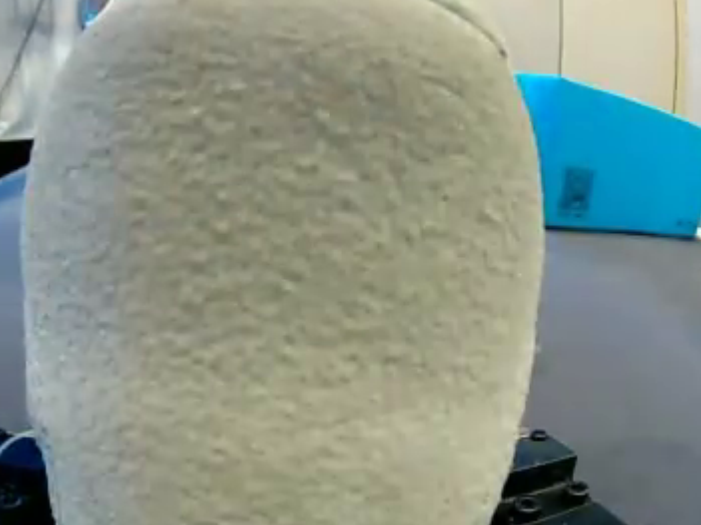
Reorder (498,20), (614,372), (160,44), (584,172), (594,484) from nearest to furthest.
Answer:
(160,44) < (594,484) < (614,372) < (584,172) < (498,20)

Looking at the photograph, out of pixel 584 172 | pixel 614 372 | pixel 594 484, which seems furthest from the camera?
pixel 584 172

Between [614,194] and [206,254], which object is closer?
[206,254]

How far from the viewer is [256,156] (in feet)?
0.142

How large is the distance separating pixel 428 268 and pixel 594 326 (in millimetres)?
223

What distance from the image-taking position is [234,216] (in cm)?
4.3

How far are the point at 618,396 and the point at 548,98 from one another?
282 millimetres

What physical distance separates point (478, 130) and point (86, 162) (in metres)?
0.049

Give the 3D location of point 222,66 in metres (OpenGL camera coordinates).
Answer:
(-0.014, 0.022, -0.042)

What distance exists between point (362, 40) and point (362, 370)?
3.8cm

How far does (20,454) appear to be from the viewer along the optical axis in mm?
59

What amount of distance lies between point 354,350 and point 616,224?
0.452 meters

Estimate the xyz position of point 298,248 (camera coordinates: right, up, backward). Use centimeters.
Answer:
(-0.5, 0.1, -4.4)

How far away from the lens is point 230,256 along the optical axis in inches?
1.71

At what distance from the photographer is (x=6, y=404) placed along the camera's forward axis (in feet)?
0.384

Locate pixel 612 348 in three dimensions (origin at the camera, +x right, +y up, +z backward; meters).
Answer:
(0.149, -0.046, -0.199)

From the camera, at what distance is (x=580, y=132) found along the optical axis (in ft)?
1.115

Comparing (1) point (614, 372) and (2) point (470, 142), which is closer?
(2) point (470, 142)

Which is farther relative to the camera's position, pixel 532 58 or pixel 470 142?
pixel 532 58

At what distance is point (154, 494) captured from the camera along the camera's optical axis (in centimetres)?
4.0

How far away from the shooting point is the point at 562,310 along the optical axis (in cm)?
23.4

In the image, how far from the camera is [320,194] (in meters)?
0.045

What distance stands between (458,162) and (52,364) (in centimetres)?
5.8
